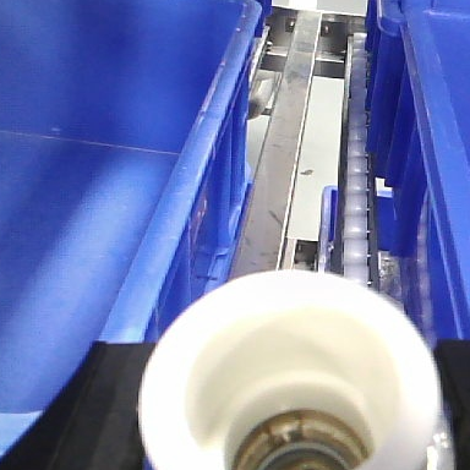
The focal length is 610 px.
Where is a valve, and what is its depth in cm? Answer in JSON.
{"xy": [291, 404], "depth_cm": 10.8}
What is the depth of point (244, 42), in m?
0.459
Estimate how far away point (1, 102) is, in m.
0.589
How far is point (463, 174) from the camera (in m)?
0.332
